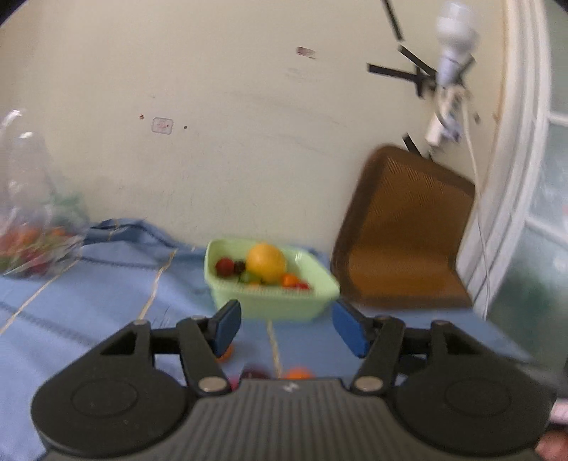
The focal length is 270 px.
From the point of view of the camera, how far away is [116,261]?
0.332m

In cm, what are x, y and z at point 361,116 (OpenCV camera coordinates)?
(12.4, -22.5, 41.8)

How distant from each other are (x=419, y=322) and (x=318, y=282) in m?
0.192

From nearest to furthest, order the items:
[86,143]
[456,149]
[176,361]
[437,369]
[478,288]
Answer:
[437,369] < [176,361] < [86,143] < [456,149] < [478,288]

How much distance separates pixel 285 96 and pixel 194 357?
40.9 cm

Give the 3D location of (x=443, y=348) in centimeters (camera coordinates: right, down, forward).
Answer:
(4.9, 3.3, 7.0)

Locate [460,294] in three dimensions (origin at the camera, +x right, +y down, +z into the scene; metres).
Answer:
(0.400, 0.120, 0.522)

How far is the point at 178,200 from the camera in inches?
15.93

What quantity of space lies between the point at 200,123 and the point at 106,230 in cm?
23.8

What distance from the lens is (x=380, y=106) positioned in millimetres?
417

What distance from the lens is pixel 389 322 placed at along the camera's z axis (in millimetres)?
98

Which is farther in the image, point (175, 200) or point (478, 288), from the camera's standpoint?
point (478, 288)

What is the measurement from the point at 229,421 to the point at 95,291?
322mm

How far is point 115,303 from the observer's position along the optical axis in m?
0.260

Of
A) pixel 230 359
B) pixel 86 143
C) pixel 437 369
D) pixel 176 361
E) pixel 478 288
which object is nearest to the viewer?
pixel 437 369

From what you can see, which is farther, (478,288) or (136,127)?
(478,288)

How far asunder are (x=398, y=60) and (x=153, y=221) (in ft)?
1.767

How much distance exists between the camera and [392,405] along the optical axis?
5.0 cm

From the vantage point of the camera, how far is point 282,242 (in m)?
0.482

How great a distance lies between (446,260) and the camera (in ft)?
1.959

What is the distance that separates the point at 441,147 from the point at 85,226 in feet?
2.163

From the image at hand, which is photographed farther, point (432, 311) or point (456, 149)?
point (456, 149)

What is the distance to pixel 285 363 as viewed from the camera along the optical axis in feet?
0.849
